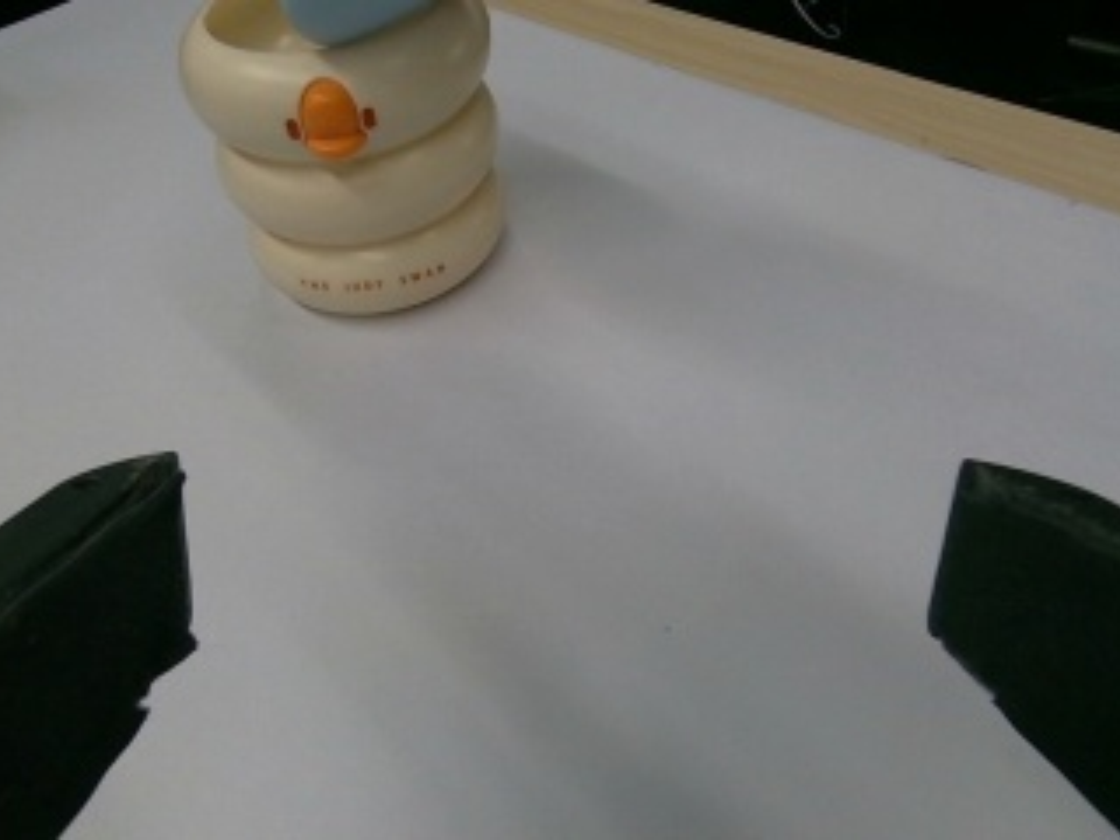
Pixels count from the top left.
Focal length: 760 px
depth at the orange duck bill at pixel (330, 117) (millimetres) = 219
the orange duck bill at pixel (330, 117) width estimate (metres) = 0.017
